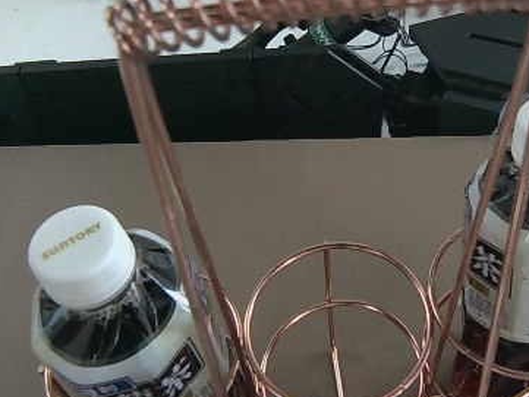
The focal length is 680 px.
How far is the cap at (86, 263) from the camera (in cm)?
22.9
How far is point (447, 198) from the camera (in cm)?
50.7
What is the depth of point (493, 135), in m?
0.549
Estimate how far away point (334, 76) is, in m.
0.572
